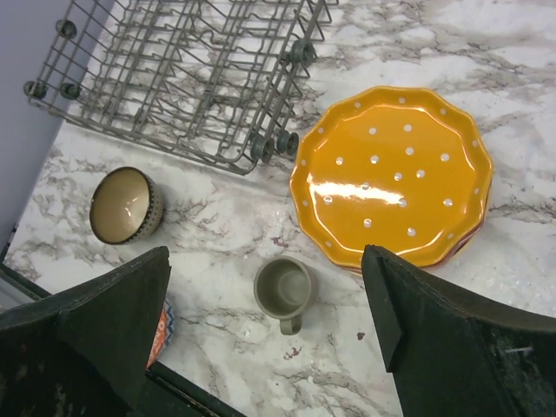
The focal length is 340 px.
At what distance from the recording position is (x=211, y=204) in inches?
19.20

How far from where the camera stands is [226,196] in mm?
481

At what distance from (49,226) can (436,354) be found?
0.694 m

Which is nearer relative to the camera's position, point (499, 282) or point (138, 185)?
point (499, 282)

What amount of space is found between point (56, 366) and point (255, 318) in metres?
0.364

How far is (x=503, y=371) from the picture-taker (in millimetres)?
58

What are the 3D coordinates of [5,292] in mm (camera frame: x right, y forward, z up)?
(-500, 611, -148)

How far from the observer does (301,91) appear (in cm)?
47.3

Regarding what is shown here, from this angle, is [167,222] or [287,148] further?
[167,222]

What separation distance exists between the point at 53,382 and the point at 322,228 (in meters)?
0.314

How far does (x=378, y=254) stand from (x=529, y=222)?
0.297 metres

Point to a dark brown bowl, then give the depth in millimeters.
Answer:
[126, 205], 518 millimeters

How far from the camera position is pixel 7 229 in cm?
67.1

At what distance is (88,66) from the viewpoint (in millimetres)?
669

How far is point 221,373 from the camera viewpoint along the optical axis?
42.5 cm

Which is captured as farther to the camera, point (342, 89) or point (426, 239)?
point (342, 89)

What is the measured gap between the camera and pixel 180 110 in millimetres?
537

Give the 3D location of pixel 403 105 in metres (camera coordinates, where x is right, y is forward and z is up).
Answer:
(0.130, 0.358, 0.111)
